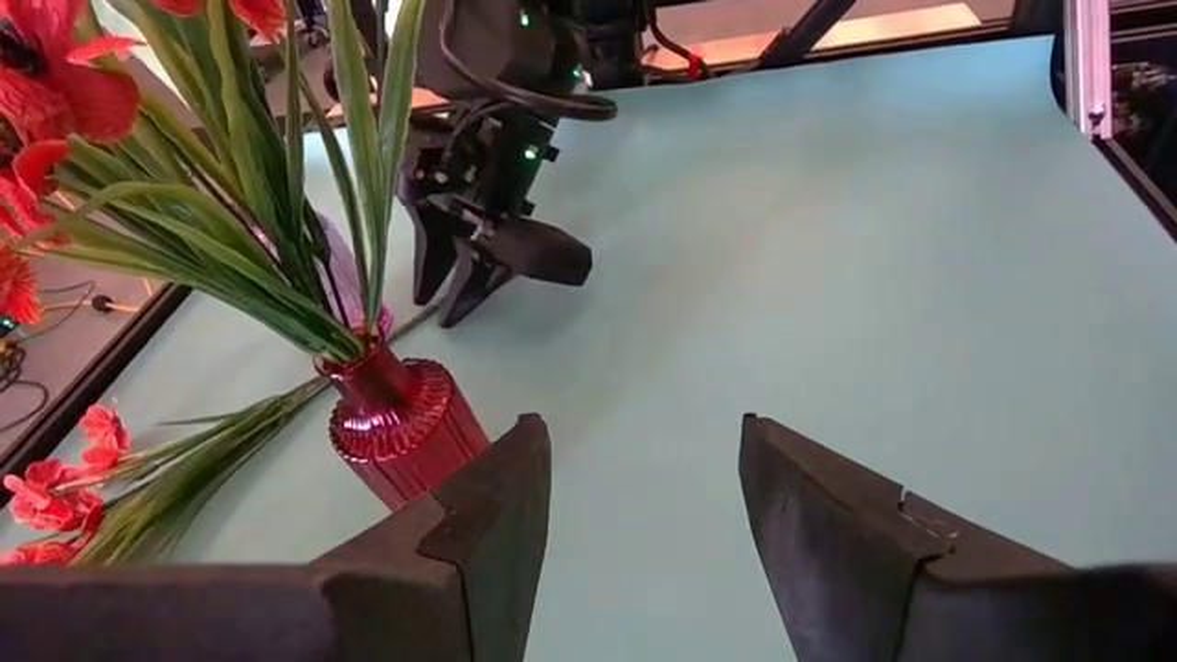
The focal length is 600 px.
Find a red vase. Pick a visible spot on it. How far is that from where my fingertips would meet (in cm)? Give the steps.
Where the fingertips would meet: pixel (648, 440), depth ≈ 11.0 cm
Red vase: pixel (398, 423), depth ≈ 25.3 cm
Forward = object depth - fingertip depth = 25.3 - 11.0 = 14.3 cm
Right of the fingertips ≈ -9.3 cm
Down from the fingertips ≈ 1.8 cm
Straight-line distance = √(forward² + right² + down²) = √(14.3² + (-9.3)² + 1.8²) = 17.2 cm
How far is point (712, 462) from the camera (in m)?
0.309
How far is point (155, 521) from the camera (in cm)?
34.3
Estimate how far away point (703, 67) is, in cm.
56.0
